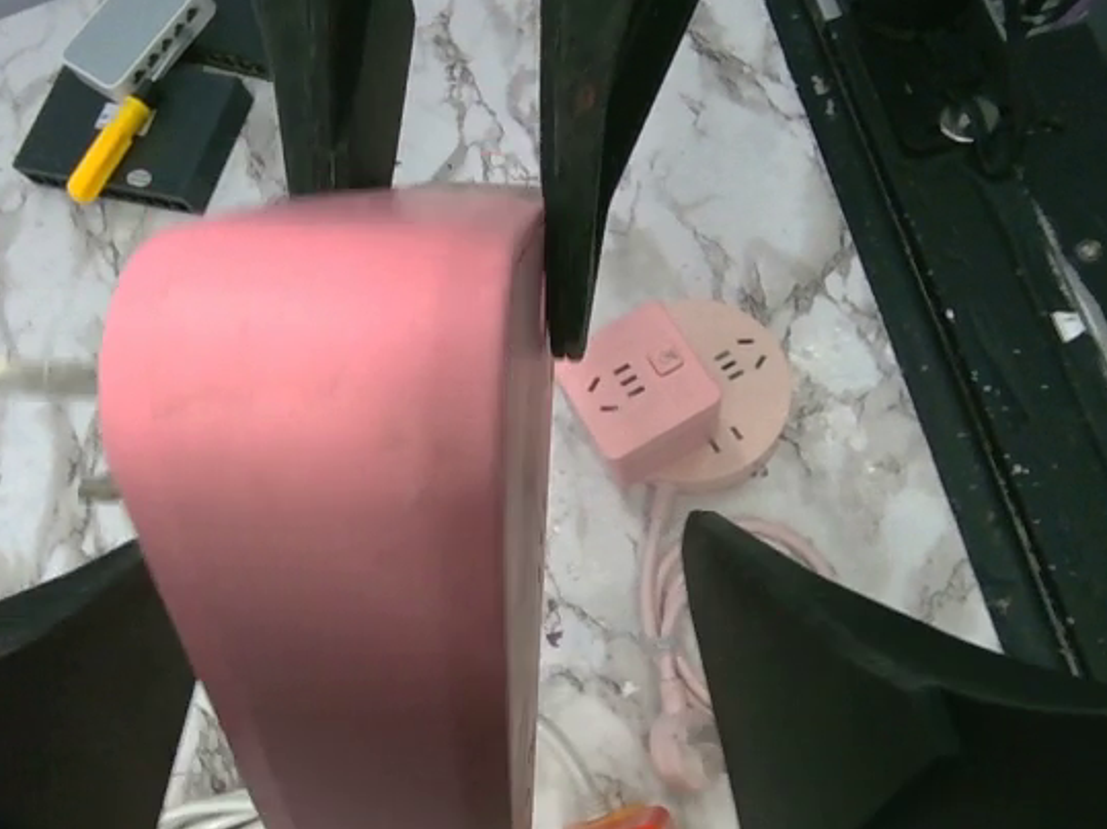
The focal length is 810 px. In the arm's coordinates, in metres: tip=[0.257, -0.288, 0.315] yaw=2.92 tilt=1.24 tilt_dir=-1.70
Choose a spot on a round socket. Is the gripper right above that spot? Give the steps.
Round socket: pixel (742, 356)
Spot straight below the gripper: (617, 654)
Gap right in the image ≈ 0.077 m
Gap up in the image ≈ 0.146 m
Image right, in the arm's axes = (cos(yaw), sin(yaw)) = (cos(2.92), sin(2.92)) = (-0.976, 0.220)
Image up, in the arm's axes = (-sin(yaw), cos(yaw)) = (-0.220, -0.976)
Move = gap right · image right + gap up · image up = 0.077 · (-0.976, 0.220) + 0.146 · (-0.220, -0.976) = (-0.107, -0.126) m
New position = tip + move = (0.257, -0.288) + (-0.107, -0.126) = (0.150, -0.414) m
Length of the move = √((-0.107)² + (-0.126)²) = 0.165 m
Lined up (within 0.02 m)? 0.165 ≥ 0.02, so no
